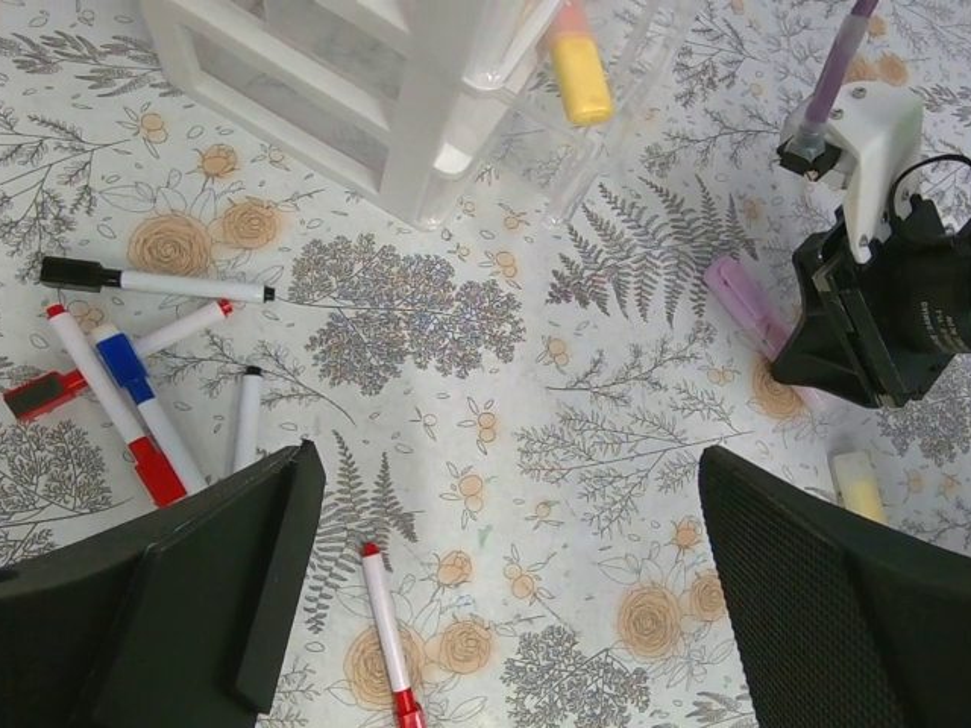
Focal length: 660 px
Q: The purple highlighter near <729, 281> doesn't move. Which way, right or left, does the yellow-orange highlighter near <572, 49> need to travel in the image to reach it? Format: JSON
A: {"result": "right"}
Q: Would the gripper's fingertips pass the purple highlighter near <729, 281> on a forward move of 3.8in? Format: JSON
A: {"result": false}
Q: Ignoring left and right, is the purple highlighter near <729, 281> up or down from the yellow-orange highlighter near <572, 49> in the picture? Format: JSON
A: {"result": "down"}
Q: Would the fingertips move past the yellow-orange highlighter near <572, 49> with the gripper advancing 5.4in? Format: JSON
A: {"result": false}
